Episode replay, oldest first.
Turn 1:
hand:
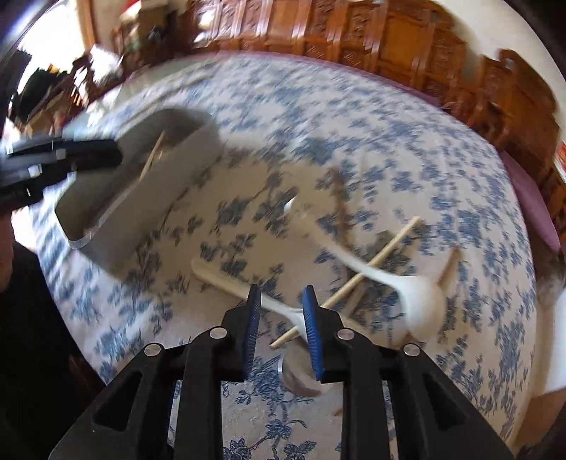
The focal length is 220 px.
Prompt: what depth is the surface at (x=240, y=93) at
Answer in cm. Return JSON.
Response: {"result_cm": 35.6}

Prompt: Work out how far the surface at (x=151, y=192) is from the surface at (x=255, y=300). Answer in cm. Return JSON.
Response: {"result_cm": 14.6}

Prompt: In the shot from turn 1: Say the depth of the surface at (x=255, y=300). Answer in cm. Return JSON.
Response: {"result_cm": 10.2}

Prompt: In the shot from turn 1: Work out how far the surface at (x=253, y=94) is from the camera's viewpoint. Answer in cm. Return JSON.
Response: {"result_cm": 35.1}

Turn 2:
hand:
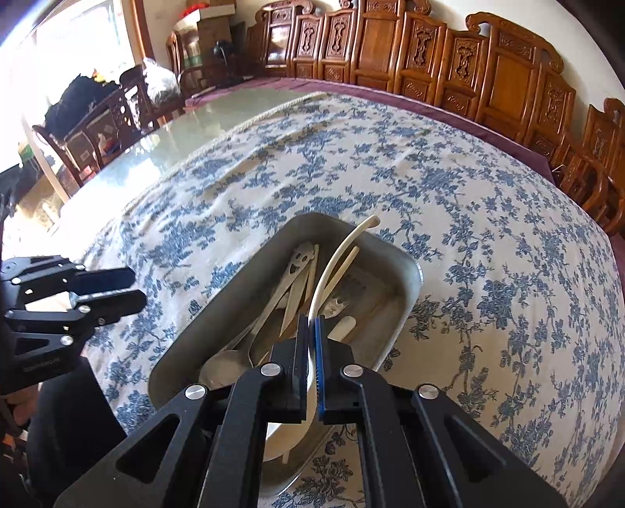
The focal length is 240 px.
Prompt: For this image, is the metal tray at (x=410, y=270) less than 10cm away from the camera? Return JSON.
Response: {"result": false}

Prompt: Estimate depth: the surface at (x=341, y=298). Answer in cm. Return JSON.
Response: {"result_cm": 21.6}

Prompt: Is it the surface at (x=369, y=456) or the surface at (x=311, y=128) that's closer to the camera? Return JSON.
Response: {"result": "surface at (x=369, y=456)"}

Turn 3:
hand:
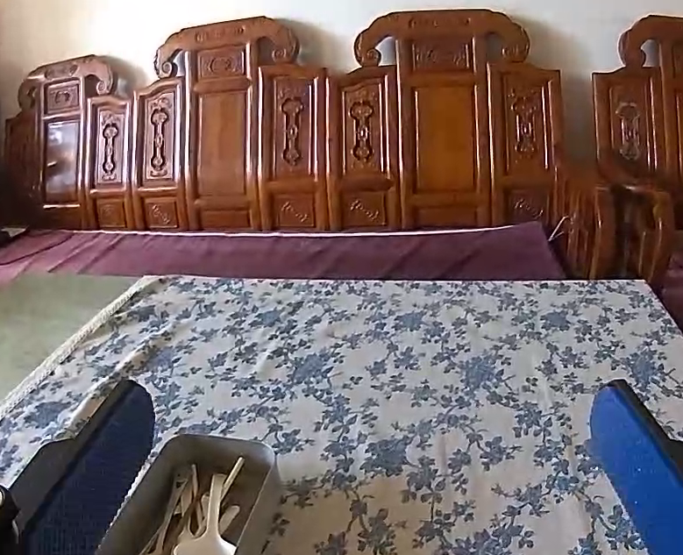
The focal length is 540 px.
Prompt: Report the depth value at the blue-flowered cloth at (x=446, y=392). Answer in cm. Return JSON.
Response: {"result_cm": 66.2}

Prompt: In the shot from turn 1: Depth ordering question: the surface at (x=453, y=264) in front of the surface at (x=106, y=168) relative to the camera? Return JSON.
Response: {"result": false}

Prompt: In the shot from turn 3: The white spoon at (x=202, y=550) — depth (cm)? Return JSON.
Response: {"result_cm": 41.4}

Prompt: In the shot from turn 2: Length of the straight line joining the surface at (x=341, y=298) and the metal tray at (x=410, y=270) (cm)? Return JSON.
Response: {"result_cm": 6.8}

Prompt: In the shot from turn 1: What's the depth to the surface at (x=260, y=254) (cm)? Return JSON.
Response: {"result_cm": 18.0}

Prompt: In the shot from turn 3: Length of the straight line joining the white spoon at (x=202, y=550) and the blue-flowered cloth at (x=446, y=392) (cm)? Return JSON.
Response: {"result_cm": 36.5}

